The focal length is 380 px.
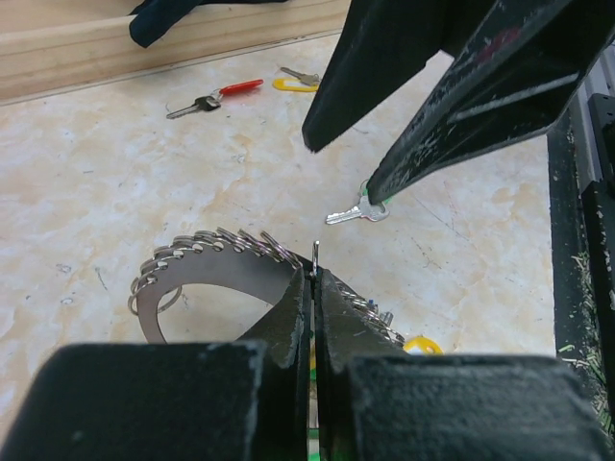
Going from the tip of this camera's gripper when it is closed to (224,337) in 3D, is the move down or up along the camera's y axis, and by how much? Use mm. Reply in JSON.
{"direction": "down", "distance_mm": 44}

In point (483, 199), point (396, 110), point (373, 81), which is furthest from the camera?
point (396, 110)

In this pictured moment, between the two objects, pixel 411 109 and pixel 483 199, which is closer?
pixel 483 199

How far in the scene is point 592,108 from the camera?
44.9cm

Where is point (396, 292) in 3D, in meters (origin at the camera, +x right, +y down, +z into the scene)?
(0.057, 0.042, 0.254)

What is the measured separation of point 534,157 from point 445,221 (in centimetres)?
15.4

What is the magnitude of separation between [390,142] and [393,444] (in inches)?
14.00

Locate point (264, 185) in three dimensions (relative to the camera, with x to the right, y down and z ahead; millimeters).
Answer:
(-39, -37, 305)

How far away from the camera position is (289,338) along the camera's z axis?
0.08 meters

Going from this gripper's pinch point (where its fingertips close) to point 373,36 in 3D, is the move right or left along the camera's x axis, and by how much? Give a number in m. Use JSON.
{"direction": "right", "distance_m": 0.020}

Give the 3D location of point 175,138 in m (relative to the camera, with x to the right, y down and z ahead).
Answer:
(-0.121, -0.081, 0.330)

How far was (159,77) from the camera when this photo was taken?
0.39 meters

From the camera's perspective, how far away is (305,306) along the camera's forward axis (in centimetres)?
10.6

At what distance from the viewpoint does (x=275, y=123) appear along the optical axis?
361 mm

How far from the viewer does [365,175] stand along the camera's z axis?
32.8 cm

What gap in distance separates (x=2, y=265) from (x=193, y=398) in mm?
274

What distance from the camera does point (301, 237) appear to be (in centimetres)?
27.5

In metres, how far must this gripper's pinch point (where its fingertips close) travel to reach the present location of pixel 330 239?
0.13

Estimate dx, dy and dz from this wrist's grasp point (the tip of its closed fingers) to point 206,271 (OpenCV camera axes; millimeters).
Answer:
(-45, -2, 8)

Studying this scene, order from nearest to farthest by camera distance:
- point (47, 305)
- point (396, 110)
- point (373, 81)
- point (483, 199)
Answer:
point (373, 81) < point (47, 305) < point (483, 199) < point (396, 110)

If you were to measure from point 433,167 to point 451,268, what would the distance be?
15.5 centimetres

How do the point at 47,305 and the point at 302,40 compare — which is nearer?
the point at 47,305

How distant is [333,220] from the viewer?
28.9cm

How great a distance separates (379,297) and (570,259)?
0.609ft

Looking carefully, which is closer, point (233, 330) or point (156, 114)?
point (233, 330)

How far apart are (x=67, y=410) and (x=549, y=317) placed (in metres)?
0.29

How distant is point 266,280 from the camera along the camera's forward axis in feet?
0.51
